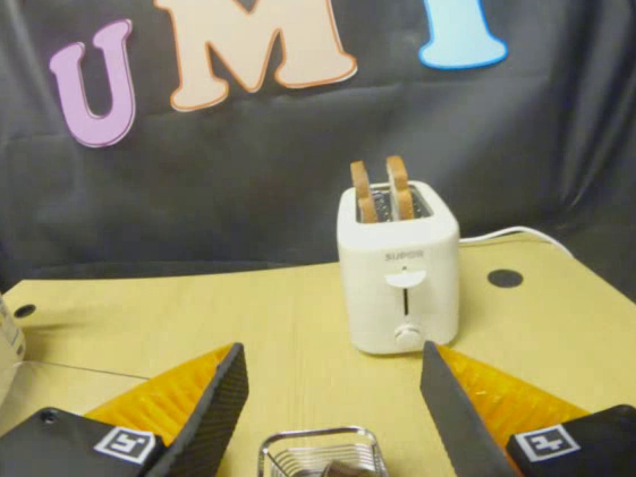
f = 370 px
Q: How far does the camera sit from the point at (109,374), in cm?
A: Estimated at 41.4 cm.
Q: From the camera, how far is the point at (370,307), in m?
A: Roughly 0.380 m from the viewpoint.
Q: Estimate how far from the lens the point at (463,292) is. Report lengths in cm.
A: Its depth is about 50.8 cm.
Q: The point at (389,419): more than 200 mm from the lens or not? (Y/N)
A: Y.
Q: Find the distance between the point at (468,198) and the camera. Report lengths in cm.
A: Maybe 68.8 cm.
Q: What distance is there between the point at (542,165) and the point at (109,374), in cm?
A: About 87.6 cm.
